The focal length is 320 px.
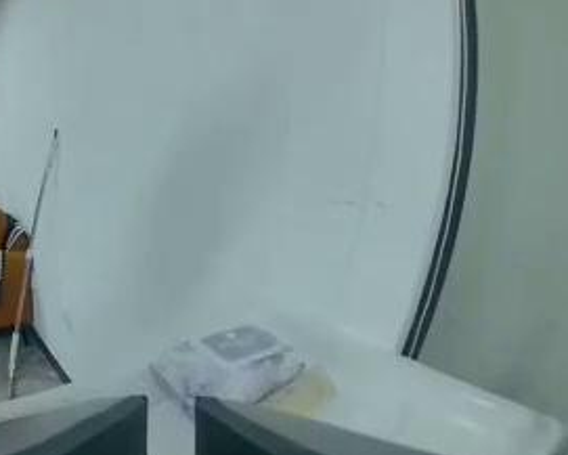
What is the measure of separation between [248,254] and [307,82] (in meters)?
0.313

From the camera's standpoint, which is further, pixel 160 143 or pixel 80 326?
pixel 80 326

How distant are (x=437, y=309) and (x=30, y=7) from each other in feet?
7.409

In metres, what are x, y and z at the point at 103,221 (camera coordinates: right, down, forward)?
(-0.529, -0.024, 0.837)

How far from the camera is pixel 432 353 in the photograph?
2.039 ft

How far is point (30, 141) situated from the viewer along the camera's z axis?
1178 mm

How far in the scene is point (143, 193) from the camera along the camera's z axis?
73.1 centimetres

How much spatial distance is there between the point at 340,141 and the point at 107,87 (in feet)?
2.379

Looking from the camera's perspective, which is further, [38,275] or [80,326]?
[38,275]

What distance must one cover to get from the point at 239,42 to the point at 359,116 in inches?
11.15

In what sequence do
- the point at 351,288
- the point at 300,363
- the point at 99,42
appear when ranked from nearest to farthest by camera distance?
the point at 300,363 < the point at 351,288 < the point at 99,42

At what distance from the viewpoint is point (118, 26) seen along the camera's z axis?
0.769 m

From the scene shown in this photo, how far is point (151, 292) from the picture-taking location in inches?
28.77

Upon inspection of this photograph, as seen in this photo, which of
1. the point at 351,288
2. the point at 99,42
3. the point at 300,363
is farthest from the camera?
the point at 99,42

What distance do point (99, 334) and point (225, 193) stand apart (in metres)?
0.698

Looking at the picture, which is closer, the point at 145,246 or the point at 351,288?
the point at 351,288

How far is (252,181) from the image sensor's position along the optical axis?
576 mm

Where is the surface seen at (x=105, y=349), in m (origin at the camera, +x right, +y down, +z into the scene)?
(-0.556, 0.401, 0.863)

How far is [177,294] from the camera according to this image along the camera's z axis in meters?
0.683

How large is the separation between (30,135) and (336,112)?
4.819 ft

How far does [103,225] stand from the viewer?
2.749 ft

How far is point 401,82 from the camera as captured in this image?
0.445 meters

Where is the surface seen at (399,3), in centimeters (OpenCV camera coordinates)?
(18.7, -32.2, 43.3)
